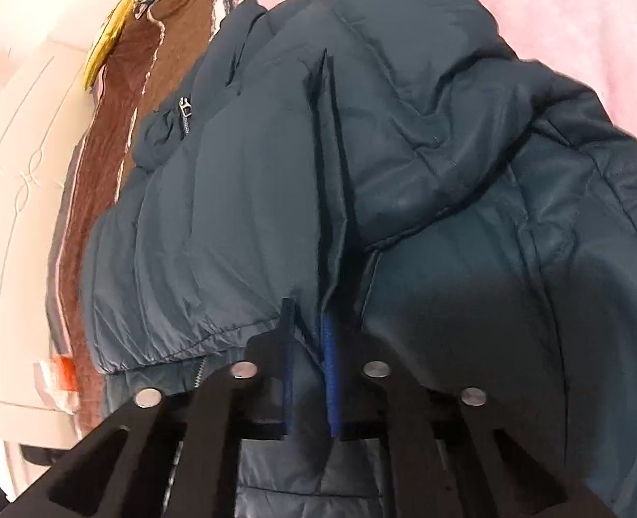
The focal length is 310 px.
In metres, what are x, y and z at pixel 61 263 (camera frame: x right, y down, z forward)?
(-0.653, 0.026, 0.609)

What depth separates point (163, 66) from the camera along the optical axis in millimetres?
543

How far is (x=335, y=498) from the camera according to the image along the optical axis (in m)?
0.122

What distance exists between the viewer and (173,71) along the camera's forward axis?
1.561 ft

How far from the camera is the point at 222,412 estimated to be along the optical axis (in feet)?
0.212

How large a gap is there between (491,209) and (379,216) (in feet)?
0.155

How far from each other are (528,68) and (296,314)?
0.134m

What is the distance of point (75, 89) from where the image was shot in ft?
2.990

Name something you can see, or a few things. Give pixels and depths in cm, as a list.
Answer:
- jacket [462, 230]: 11.8 cm
- cuff fabric [208, 326]: 16.3 cm

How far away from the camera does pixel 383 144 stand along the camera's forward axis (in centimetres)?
12.8

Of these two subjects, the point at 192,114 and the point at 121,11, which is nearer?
the point at 192,114

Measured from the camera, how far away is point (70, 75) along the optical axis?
904 millimetres

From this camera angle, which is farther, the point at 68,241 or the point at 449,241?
the point at 68,241

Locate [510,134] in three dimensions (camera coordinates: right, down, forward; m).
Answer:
(0.070, -0.043, 0.092)

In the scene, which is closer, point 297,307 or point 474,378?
point 474,378

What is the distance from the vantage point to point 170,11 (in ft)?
2.291

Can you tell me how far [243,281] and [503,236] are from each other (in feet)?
0.374
